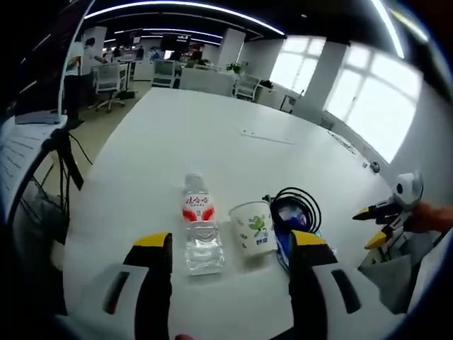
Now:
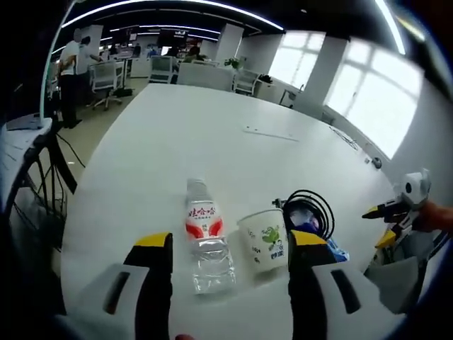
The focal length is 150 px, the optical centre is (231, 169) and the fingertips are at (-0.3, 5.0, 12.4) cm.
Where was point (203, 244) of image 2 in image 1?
[196, 229]
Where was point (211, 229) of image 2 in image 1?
[204, 214]
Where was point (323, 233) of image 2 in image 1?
[311, 227]
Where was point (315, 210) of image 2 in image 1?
[304, 207]
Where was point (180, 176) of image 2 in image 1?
[179, 173]
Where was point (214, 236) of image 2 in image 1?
[206, 221]
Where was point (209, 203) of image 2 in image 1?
[204, 194]
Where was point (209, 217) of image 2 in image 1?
[203, 205]
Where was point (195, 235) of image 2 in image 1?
[190, 219]
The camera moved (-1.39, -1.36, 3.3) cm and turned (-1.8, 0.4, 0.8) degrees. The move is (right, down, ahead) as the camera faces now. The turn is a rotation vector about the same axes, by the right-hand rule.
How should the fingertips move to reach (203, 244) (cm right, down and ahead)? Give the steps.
Match in image 1: (196, 229)
Lens distortion: too large to triangulate
Depth ≈ 14.8 cm
Right of the camera ≈ -3.0 cm
Down from the camera ≈ 8.3 cm
Offset = (right, down, depth) − fingertips = (-3.0, 8.3, 14.8) − (-0.3, 5.0, 12.4) = (-2.7, 3.3, 2.4) cm
Between the fingers? no
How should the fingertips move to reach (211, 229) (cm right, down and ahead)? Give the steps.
Match in image 1: (204, 214)
Lens distortion: small
Corrected for the turn = (204, 214) rotated by (1.8, -0.4, -0.8) degrees = (204, 209)
Parallax in y = 209 − 229 = -20 px
Pixels from centre = 209 − 169 = 40 px
Depth = (focal length × move down − pixels from centre × move ahead) ÷ parallax = (150 × (-1.36) − 40 × 3.3) ÷ (-20) = (-204 − 132) ÷ (-20) = -336 ÷ (-20) = 16.8 cm
Right of the camera ≈ -2.4 cm
Down from the camera ≈ 7.1 cm
Offset = (right, down, depth) − fingertips = (-2.4, 7.1, 16.8) − (-0.3, 5.0, 12.4) = (-2.1, 2.1, 4.4) cm
Between the fingers? no
